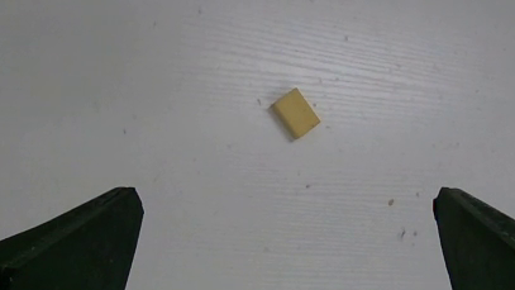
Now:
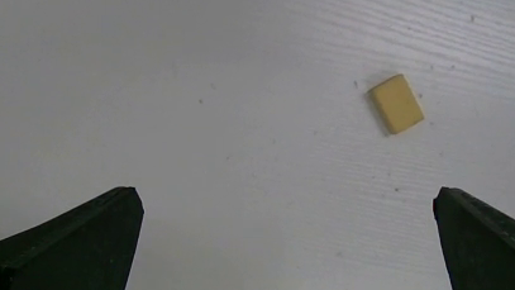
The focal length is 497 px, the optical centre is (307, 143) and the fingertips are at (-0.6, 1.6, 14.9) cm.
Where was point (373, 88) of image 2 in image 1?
[275, 102]
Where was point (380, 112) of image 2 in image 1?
[283, 122]
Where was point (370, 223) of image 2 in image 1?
[289, 218]
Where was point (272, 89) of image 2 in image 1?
[186, 113]
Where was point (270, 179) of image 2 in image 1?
[195, 192]
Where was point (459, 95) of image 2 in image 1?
[346, 101]
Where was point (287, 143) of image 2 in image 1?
[206, 159]
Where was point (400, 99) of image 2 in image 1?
[298, 109]
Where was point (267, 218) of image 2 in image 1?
[197, 227]
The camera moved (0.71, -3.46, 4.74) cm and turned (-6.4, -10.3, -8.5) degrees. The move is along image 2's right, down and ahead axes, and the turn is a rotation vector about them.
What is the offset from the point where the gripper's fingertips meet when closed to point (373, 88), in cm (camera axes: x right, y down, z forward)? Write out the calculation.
Same point in image 1: (275, 102)
Lens distortion: small
With the camera's turn undone = (275, 102) rotated by (6.4, 10.3, 8.5) degrees = (375, 47)
Parallax in y = 47 - 88 = -41 px
Pixels from centre = 47 - 143 = -96 px
Depth = (focal length * move down - pixels from centre * move ahead) / parallax = (497 * (-3.46) - (-96) * 4.74) / (-41) = (-1719.62 - (-455.04)) / (-41) = -1264.58 / (-41) = 30.8 cm
Right of the camera = (x - centre x) * depth / focal length = (373 - 307) * 30.8 / 497 = 4.1 cm
Down from the camera = (y - centre y) * depth / focal length = (88 - 143) * 30.8 / 497 = -3.4 cm
Offset = (right, down, depth) - fingertips = (4.1, -3.4, 30.8) - (-0.6, 1.6, 14.9) = (4.7, -5.0, 15.9) cm
Would the fingertips close on that exact spot? no
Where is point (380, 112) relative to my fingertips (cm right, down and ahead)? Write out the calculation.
Same point in image 1: (283, 122)
Lens distortion: small
With the camera's turn undone = (283, 122) rotated by (6.4, 10.3, 8.5) degrees = (380, 69)
Parallax in y = 69 - 112 = -43 px
Pixels from centre = 69 - 143 = -74 px
Depth = (focal length * move down - pixels from centre * move ahead) / parallax = (497 * (-3.46) - (-74) * 4.74) / (-43) = (-1719.62 - (-350.76)) / (-43) = -1368.86 / (-43) = 31.8 cm
Right of the camera = (x - centre x) * depth / focal length = (380 - 307) * 31.8 / 497 = 4.7 cm
Down from the camera = (y - centre y) * depth / focal length = (112 - 143) * 31.8 / 497 = -2.0 cm
Offset = (right, down, depth) - fingertips = (4.7, -2.0, 31.8) - (-0.6, 1.6, 14.9) = (5.3, -3.6, 16.9) cm
Would the fingertips close on that exact spot? no
